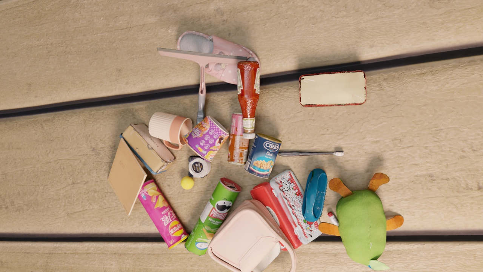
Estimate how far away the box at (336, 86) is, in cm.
90.4
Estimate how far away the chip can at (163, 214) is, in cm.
106.7
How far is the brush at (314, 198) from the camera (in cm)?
91.6
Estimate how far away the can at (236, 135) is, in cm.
99.1
